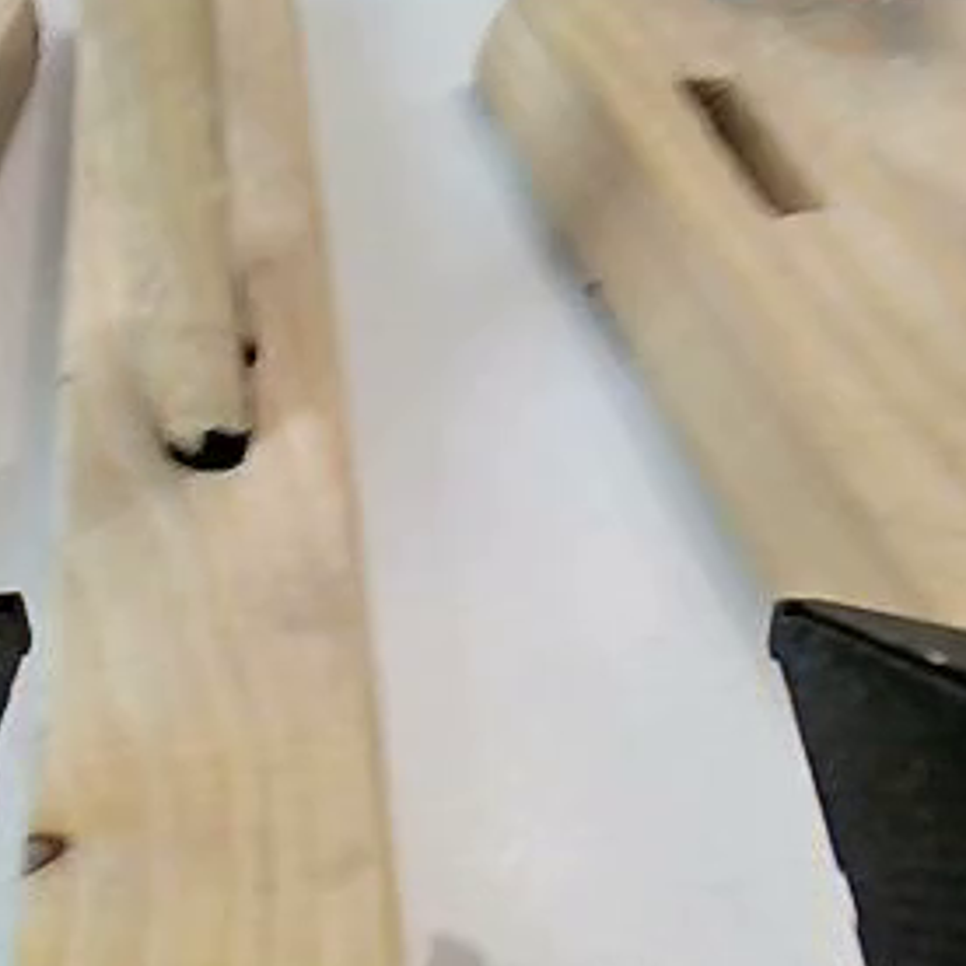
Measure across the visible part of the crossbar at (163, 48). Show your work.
True size ~ 1.2 cm
Endpoints: (77, 57), (216, 43)
Apparent size = sqrt((216 - 77)**2 + (57 - 43)**2) = 140 px
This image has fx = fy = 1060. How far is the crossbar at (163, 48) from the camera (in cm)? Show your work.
Distance = focal length * true size / apparent size = 1060 * 1.2 / 140 = 9.1 cm
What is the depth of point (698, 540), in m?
0.163
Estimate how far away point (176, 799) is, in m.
0.107
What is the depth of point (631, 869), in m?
0.131
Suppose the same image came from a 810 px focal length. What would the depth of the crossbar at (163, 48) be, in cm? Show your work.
Distance = focal length * true size / apparent size = 810 * 1.2 / 140 = 6.9 cm
